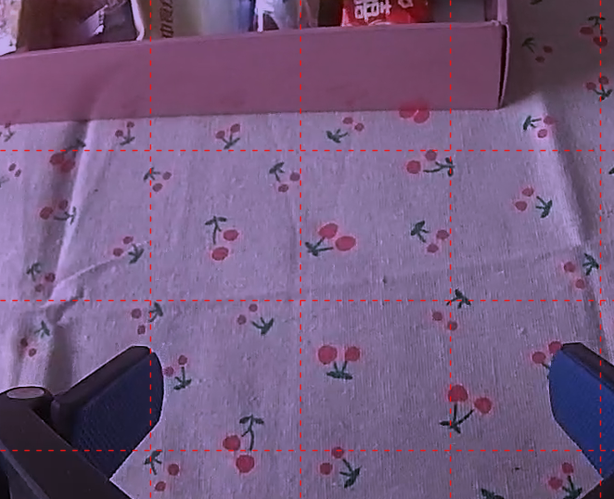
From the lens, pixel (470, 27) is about 223 mm away.
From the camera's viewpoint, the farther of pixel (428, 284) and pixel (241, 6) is pixel (241, 6).
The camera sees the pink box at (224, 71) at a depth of 258 mm.
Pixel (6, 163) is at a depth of 295 mm.
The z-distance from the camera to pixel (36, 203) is 279 mm.
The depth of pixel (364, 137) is 265 mm.
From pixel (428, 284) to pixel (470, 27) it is 89 mm.
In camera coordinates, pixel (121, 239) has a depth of 264 mm.
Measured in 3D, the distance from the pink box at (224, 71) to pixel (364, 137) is 59 mm.
